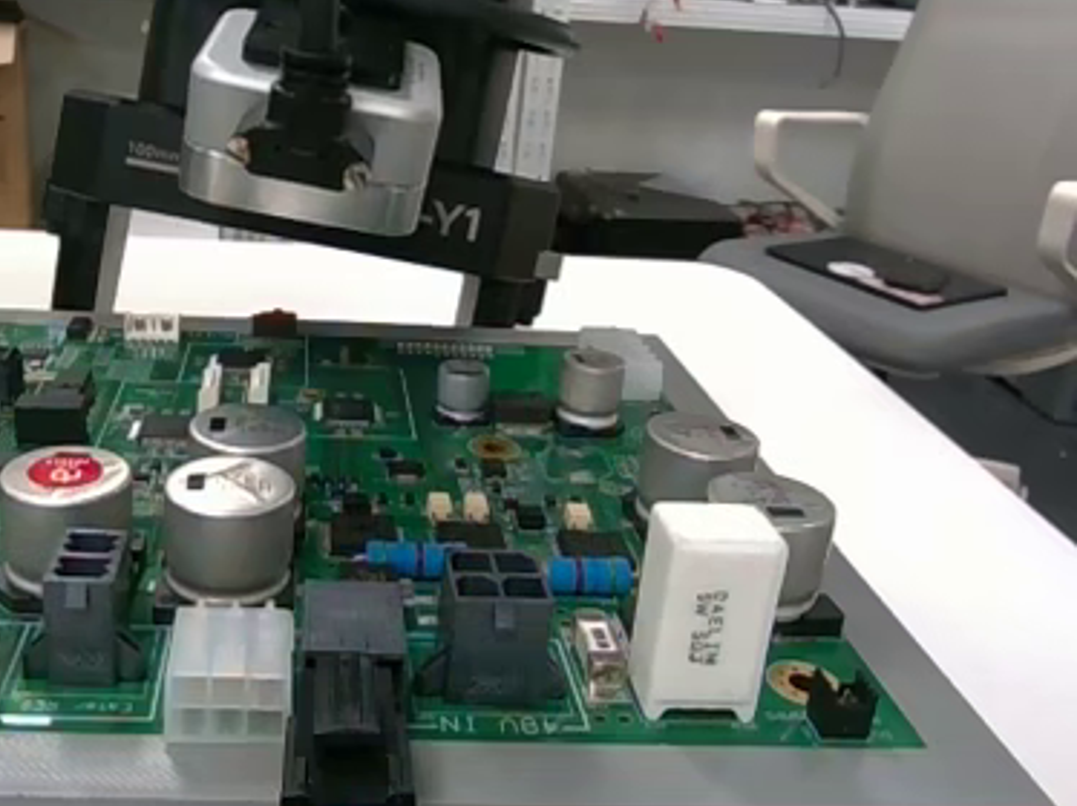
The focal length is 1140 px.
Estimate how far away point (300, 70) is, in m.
0.164
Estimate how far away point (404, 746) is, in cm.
11.9
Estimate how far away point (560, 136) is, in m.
2.872
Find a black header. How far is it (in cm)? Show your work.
Location: (349, 631)
Edges: (300, 621), (404, 621)
Size in the image = 404 − 300 = 104 px
Physical size ≈ 1.2 cm
Distance = focal length × physical size ÷ size in the image = 1140 × 1.2 ÷ 104 = 13.2 cm
